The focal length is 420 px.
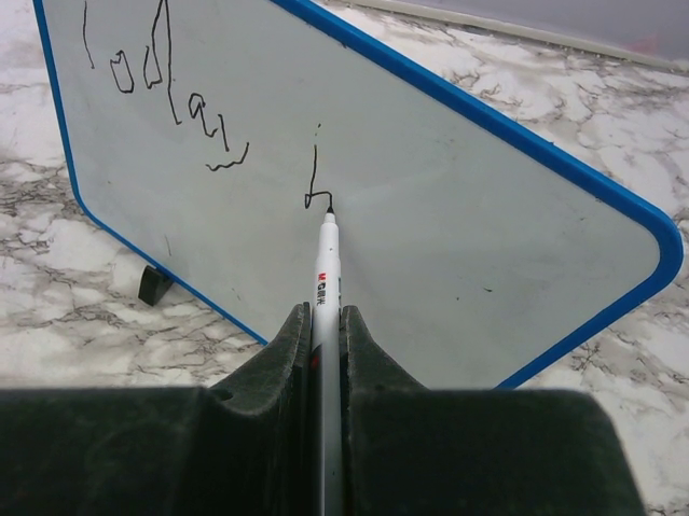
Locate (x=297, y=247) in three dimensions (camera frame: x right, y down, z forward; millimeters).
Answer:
(-24, -6, 218)

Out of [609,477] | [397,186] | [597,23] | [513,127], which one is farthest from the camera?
[597,23]

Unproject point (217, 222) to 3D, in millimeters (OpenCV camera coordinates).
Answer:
(-72, -20, 239)

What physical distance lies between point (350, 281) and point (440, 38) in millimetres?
408

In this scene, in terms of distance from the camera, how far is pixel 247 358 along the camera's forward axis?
0.30 meters

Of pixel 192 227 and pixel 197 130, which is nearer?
pixel 197 130

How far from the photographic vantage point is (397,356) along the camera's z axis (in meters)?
0.23

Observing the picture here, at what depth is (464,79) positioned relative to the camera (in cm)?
47.1

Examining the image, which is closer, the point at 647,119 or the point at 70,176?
the point at 70,176

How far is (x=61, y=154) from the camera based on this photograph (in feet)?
1.15

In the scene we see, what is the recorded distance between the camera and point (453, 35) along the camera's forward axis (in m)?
0.50

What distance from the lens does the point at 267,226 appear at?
22.0cm

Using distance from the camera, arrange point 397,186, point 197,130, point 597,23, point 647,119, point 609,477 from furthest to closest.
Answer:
1. point 597,23
2. point 647,119
3. point 197,130
4. point 397,186
5. point 609,477

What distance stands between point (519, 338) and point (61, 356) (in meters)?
0.29

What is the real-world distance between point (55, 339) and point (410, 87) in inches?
11.32

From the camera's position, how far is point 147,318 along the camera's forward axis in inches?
11.96

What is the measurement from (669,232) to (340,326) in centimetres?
10.8

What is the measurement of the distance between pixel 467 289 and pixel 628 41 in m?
0.58

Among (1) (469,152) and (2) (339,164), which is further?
(2) (339,164)

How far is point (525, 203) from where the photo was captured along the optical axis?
0.482 feet

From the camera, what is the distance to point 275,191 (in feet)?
0.66

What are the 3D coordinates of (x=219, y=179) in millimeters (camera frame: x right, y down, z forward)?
(-64, -40, 217)

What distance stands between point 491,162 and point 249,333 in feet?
0.68
